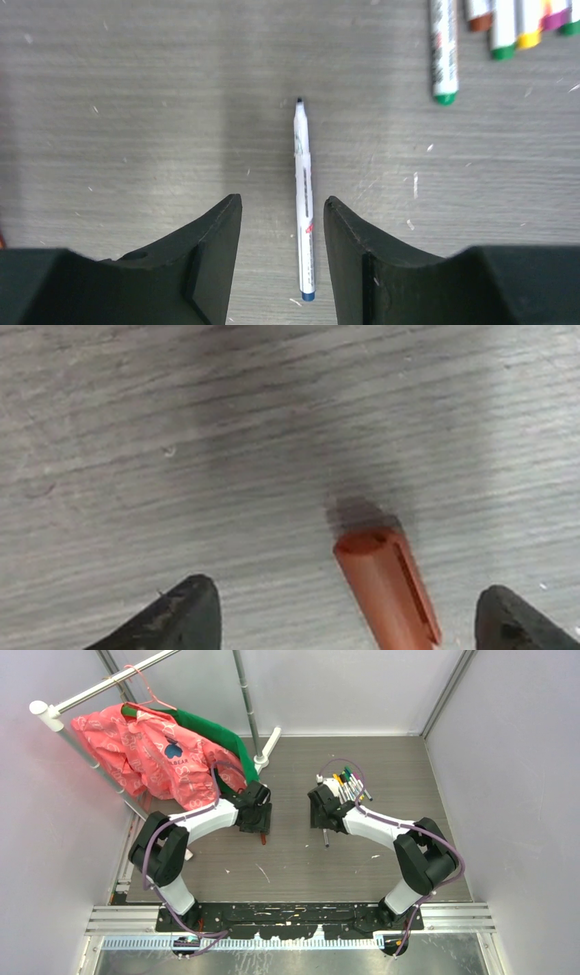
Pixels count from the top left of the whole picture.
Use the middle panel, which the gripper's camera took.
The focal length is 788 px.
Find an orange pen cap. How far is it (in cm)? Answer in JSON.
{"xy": [392, 609], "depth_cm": 16.6}
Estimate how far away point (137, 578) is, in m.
0.17
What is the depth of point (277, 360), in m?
0.15
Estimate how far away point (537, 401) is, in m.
0.16
